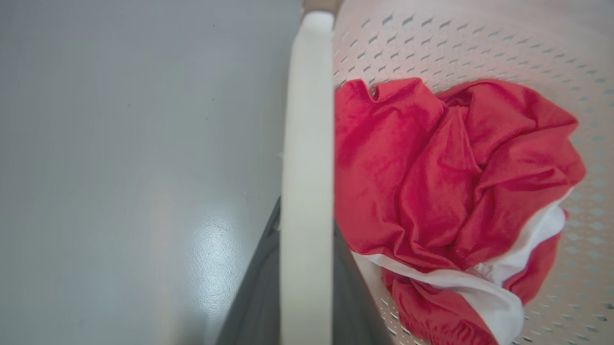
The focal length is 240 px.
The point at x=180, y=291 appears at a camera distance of 213 mm.
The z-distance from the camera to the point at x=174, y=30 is 216 mm.
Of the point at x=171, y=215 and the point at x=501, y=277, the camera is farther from the point at x=171, y=215.
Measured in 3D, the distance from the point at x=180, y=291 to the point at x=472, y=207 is 260 mm.
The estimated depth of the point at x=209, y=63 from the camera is 218 mm.
